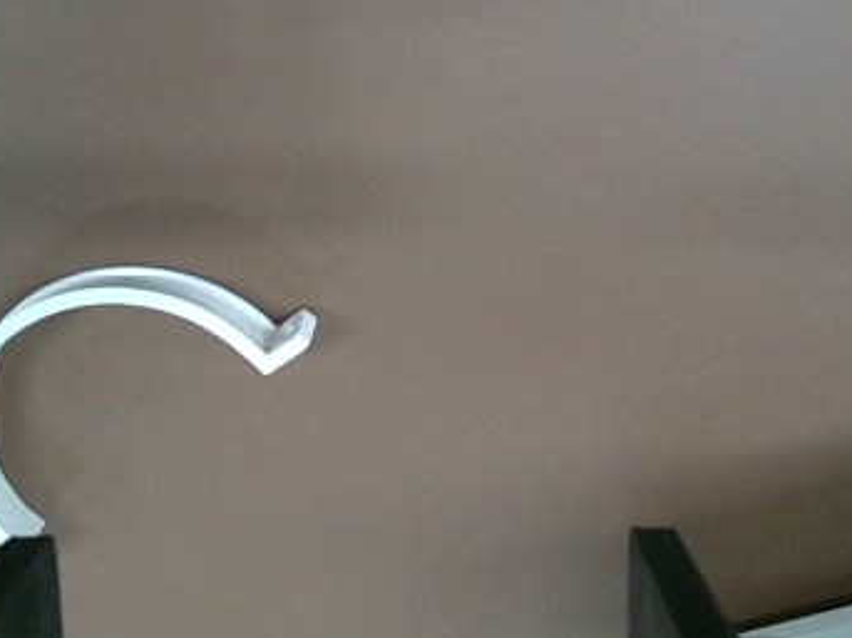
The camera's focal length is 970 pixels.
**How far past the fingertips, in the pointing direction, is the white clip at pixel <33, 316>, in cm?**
That'd be 24.4 centimeters.

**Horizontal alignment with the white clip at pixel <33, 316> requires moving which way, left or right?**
Pretty sure it's left.

